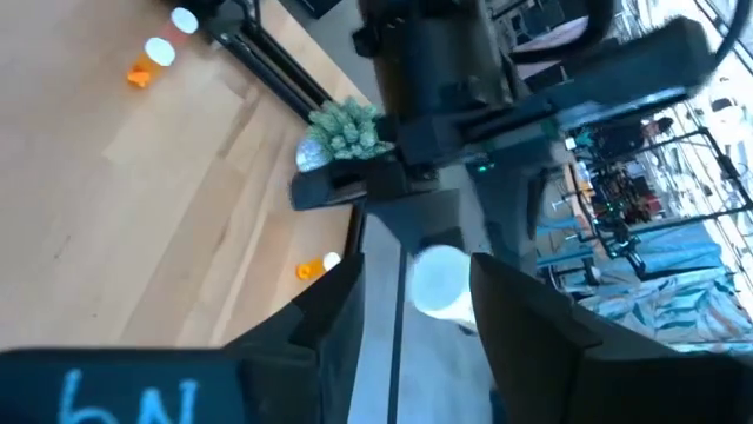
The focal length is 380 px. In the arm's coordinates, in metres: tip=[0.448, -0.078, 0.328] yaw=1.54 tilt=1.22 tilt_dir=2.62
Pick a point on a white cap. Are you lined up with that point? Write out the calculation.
White cap: at (160, 52)
Where the gripper would land if lowered vertically: (34, 394)
Offset right in the picture ≈ -0.048 m (measured in the arm's xy plane; from this camera angle, the point appears right of the landing spot)
Offset up in the picture ≈ 0.300 m
Picture right, in the arm's axes = (cos(yaw), sin(yaw)) = (cos(1.54), sin(1.54)) = (0.031, 1.000)
Picture up, in the arm's axes = (-sin(yaw), cos(yaw)) = (-1.000, 0.031)
Move = offset right · picture right + offset up · picture up = -0.048 · (0.031, 1.000) + 0.300 · (-1.000, 0.031) = (-0.301, -0.039) m
Target = tip + move = (0.448, -0.078) + (-0.301, -0.039) = (0.147, -0.117) m
Length of the move = √((-0.301)² + (-0.039)²) = 0.304 m
Lined up (within 0.02 m)? 0.304 ≥ 0.02, so no
